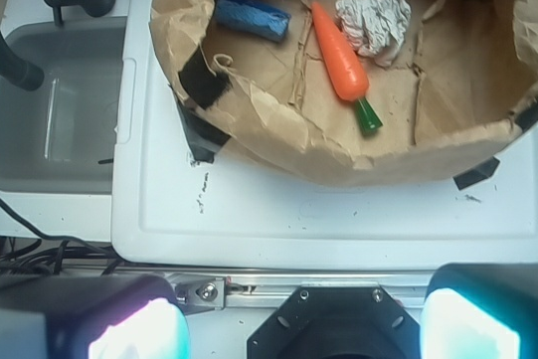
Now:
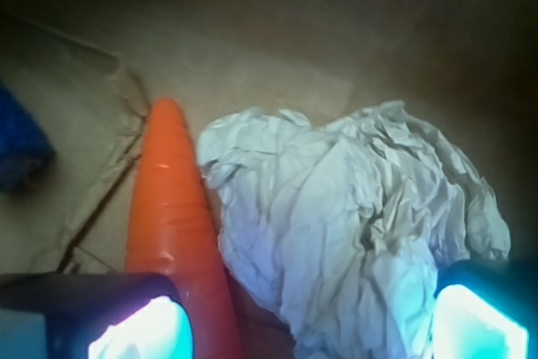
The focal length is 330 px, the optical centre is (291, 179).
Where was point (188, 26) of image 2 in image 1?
out of view
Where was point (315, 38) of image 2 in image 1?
out of view
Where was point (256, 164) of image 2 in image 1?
[351, 6]
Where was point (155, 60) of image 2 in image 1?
[311, 3]
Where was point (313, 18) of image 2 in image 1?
out of view
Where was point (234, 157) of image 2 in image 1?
[346, 7]
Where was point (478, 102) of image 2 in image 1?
out of view
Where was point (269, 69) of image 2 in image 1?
out of view
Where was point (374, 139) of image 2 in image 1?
out of view
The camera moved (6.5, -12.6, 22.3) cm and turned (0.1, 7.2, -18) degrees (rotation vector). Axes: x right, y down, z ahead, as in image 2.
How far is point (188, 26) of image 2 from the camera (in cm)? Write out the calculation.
In image 1: out of view, so can't triangulate
Depth by eye ~ 8.3 cm
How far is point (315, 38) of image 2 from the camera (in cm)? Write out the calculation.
In image 1: out of view, so can't triangulate
Depth by eye ~ 8.5 cm
